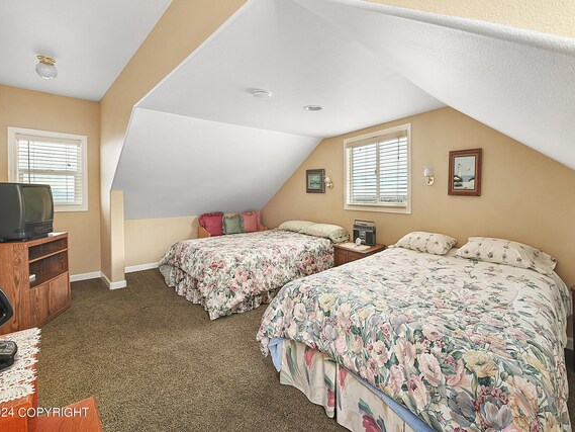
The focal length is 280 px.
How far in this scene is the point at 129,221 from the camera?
485 centimetres

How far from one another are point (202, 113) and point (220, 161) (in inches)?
43.8

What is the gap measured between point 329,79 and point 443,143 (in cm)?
159

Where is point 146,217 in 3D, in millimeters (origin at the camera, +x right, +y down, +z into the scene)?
(-2425, 18, 4962)

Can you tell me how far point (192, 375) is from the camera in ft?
7.11

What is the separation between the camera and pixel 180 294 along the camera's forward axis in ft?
12.7

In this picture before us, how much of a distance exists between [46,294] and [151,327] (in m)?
1.22

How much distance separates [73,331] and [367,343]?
2.98m

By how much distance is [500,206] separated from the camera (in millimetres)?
2635

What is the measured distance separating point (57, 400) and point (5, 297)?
144cm

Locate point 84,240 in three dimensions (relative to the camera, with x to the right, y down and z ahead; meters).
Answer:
(-3.12, 0.37, 4.48)

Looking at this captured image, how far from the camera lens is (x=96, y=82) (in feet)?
12.0

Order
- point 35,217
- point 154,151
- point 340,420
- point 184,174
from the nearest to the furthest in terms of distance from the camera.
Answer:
1. point 340,420
2. point 35,217
3. point 154,151
4. point 184,174

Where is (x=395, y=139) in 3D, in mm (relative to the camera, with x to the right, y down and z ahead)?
(1399, -990, 3566)

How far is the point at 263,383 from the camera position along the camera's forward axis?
2033 millimetres

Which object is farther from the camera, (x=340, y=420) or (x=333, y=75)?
(x=333, y=75)

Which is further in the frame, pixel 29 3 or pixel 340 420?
pixel 29 3

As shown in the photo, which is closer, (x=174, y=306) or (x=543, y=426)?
(x=543, y=426)

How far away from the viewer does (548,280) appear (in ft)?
6.52

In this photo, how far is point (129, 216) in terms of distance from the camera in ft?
15.7

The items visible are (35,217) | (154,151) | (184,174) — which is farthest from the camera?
(184,174)

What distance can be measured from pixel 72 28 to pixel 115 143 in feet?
4.61

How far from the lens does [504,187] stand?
2599mm
